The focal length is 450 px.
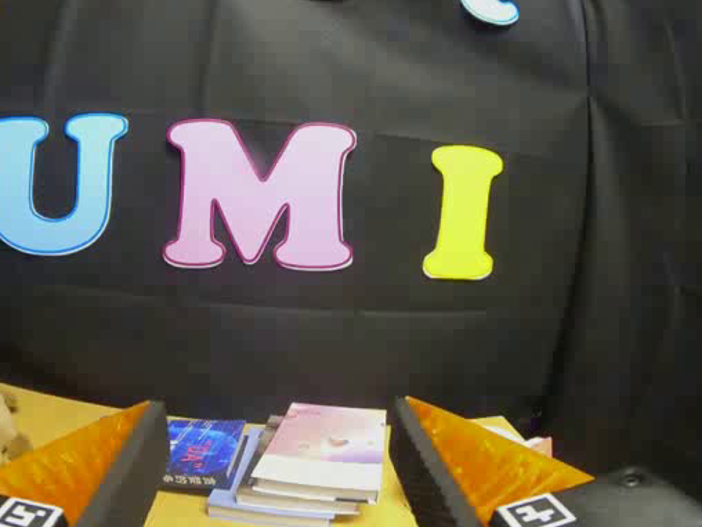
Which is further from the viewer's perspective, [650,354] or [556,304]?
[556,304]

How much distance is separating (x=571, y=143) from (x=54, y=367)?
127.9cm

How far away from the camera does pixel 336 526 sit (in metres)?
0.496

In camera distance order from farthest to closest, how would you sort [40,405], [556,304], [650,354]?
1. [556,304]
2. [650,354]
3. [40,405]

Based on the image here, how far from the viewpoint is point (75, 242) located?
774 millimetres

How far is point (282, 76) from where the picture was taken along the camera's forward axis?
795 mm

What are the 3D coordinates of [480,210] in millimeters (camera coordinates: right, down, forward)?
(271, -120, 912)

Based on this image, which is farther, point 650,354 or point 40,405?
point 650,354

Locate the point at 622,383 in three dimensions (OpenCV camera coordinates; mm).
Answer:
(624, 322, 867)

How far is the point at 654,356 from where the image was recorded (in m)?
0.802

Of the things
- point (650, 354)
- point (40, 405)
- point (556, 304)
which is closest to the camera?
point (40, 405)

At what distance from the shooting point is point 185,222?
2.626 feet

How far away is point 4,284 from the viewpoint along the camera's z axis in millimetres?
765

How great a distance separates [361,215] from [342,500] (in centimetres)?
57.6

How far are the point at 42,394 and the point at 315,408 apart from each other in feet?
1.961

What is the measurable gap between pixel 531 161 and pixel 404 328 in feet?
1.607

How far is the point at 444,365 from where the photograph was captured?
941mm

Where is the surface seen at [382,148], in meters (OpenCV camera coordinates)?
(0.064, -0.252, 0.850)

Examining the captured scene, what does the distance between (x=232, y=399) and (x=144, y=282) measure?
1.054ft

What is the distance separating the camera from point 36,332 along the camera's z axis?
0.789 meters

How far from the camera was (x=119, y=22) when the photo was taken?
0.726m

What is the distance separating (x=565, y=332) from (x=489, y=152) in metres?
0.535

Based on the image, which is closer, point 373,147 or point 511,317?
point 373,147
